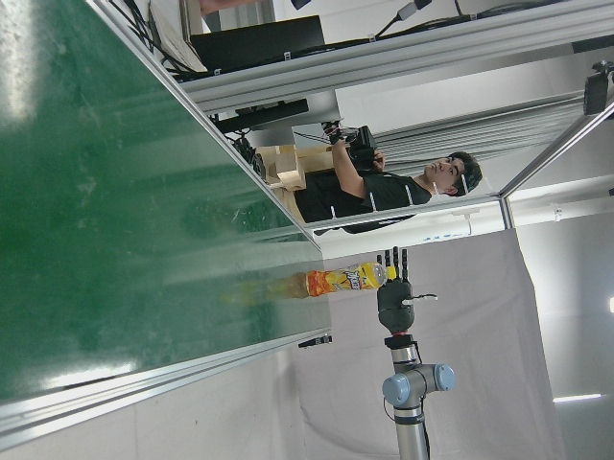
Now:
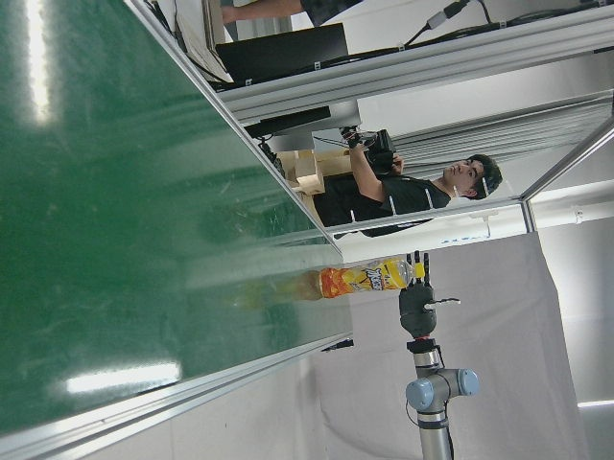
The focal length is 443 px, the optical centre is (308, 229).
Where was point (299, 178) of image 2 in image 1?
[280, 174]
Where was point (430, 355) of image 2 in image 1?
[407, 350]
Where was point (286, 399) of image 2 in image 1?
[262, 395]
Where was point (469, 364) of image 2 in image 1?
[448, 360]
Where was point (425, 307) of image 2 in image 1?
[403, 302]
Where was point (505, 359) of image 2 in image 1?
[482, 355]
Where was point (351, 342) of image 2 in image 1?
[330, 338]
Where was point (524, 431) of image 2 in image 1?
[500, 426]
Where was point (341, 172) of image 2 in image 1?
[323, 168]
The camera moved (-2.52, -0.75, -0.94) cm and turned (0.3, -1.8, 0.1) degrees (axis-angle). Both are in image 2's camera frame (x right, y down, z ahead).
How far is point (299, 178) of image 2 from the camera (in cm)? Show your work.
Same point in image 1: (280, 174)
Lens distortion: small
With the camera's turn undone = (280, 174) rotated by (-0.3, 1.8, -0.1) degrees = (294, 176)
Disparity in x = 294 - 299 = -5 px, too small to triangulate
Depth ~ 201.7 cm
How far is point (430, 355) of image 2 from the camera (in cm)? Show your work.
Same point in image 1: (407, 350)
Lens distortion: small
With the camera's turn undone = (407, 350) rotated by (-0.3, 1.8, -0.1) degrees = (422, 353)
Disparity in x = 422 - 430 = -8 px, too small to triangulate
Depth ~ 132.7 cm
